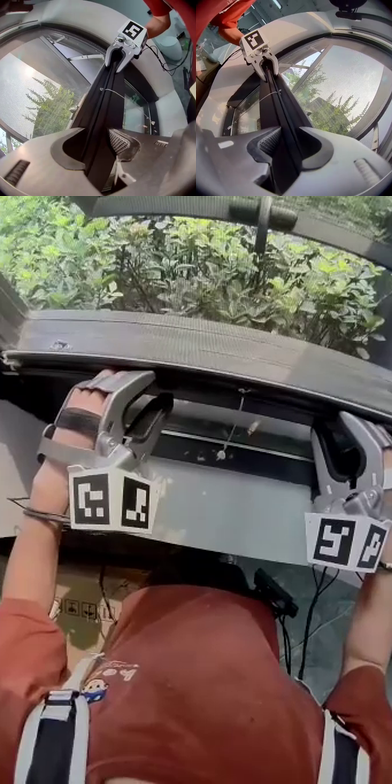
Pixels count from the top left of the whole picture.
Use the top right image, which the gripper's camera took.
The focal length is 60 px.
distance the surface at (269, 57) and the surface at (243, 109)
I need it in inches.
Roughly 28.0 in in a straight line.
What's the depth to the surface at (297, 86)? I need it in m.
Maybe 0.649 m.
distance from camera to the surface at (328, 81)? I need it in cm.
43.4 cm or so.
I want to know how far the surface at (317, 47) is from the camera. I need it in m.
0.436 m.
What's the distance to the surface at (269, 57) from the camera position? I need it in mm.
Approximately 193 mm.
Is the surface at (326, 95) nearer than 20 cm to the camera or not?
no
